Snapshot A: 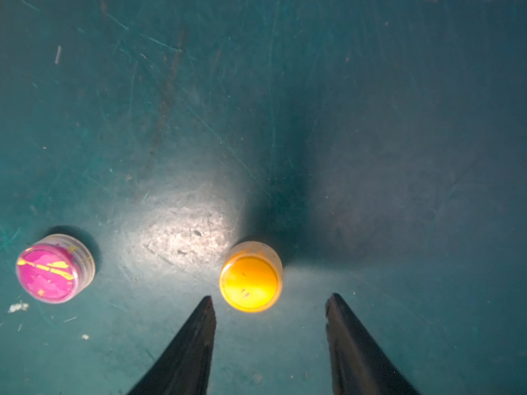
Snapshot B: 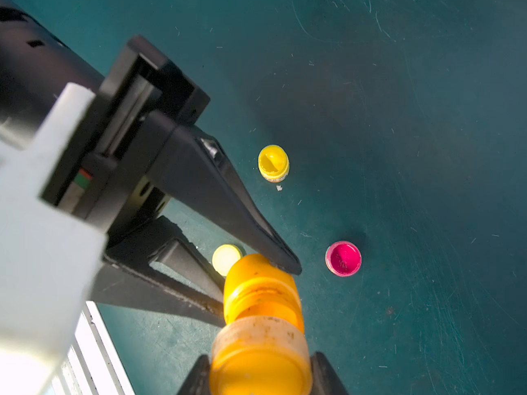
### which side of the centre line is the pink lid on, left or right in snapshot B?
right

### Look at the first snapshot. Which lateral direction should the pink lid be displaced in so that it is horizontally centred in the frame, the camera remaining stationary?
right

